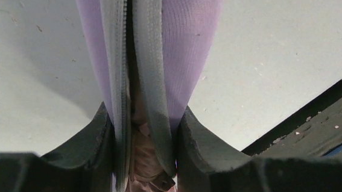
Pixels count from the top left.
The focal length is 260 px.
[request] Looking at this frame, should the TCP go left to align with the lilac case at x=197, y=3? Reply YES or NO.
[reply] NO.
